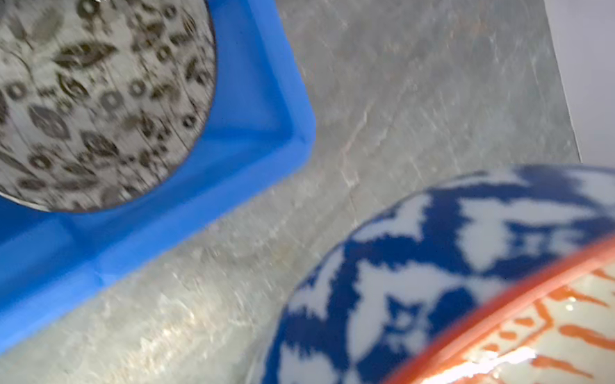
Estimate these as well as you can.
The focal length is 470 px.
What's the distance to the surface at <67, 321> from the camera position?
I'd estimate 245 mm.
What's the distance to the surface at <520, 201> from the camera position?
I'd estimate 66 mm.
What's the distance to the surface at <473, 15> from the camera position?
I'd estimate 418 mm.
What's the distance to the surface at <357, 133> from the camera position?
I'd estimate 354 mm.
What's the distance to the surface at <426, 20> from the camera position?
I'd estimate 386 mm.
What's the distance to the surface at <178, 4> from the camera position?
I'd estimate 199 mm.
